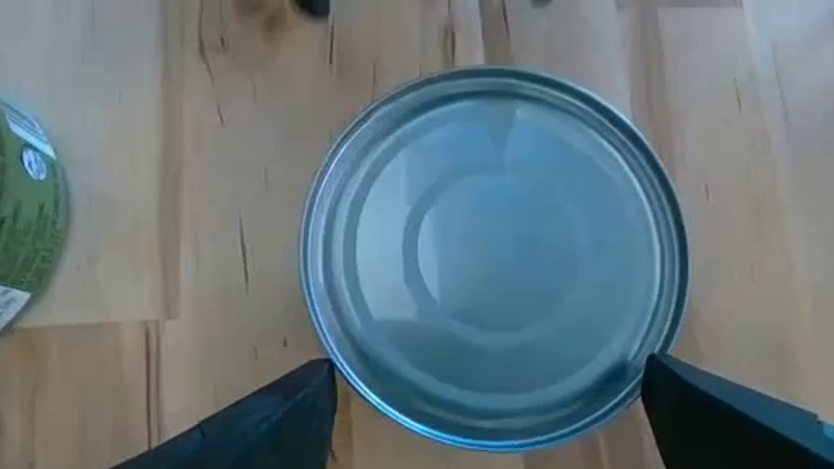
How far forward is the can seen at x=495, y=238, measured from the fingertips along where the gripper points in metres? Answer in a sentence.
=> The approach depth from the fingertips to the can seen at x=495, y=238 is about 0.018 meters.
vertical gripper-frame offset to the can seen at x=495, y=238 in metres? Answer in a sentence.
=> On the wrist cam picture, the can seen at x=495, y=238 is away from where the fingers aim, vertically, by 0.025 meters up.
